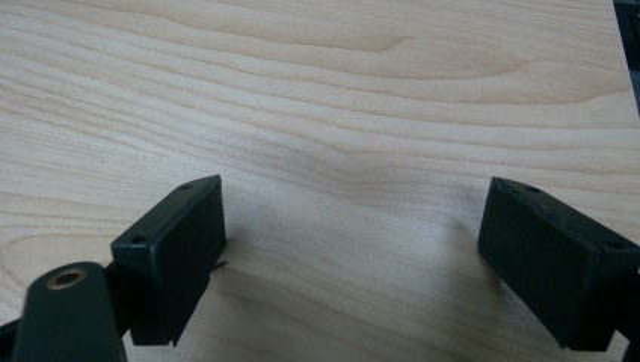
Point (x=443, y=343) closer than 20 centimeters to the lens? yep
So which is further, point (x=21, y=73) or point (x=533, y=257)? point (x=21, y=73)
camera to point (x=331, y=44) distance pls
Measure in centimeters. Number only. 14.5
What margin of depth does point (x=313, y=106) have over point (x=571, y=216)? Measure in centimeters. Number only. 6.1
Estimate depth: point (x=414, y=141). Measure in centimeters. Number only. 12.1
